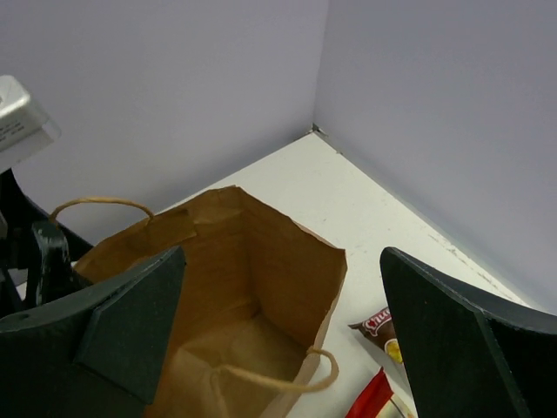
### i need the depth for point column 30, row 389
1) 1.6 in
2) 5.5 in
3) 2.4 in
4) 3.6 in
3

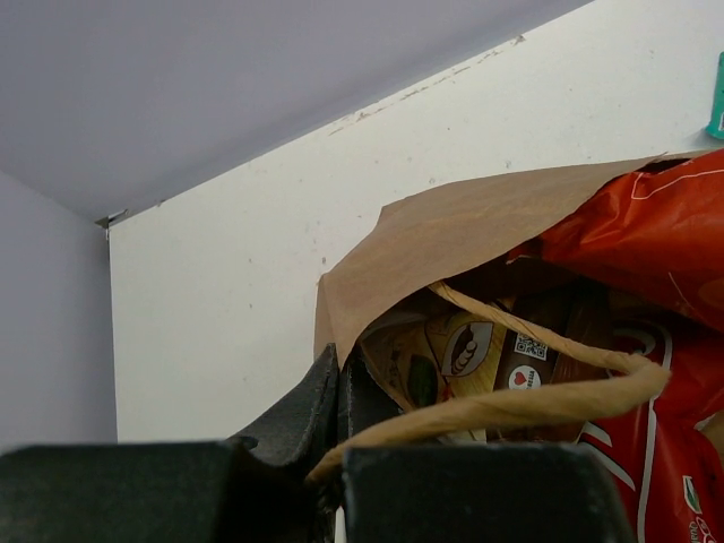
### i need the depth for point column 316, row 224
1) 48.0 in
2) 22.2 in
2

